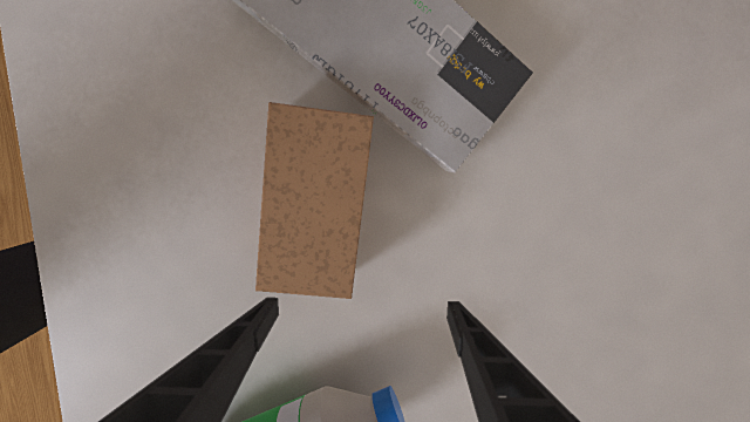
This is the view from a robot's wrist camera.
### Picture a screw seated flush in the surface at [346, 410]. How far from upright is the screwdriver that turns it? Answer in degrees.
about 72 degrees

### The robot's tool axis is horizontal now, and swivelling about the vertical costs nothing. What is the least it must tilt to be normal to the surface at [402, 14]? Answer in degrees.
about 90 degrees

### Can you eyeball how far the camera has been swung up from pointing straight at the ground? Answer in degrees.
about 11 degrees

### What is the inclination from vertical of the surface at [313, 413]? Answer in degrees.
about 17 degrees

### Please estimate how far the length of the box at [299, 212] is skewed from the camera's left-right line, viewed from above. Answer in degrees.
about 83 degrees

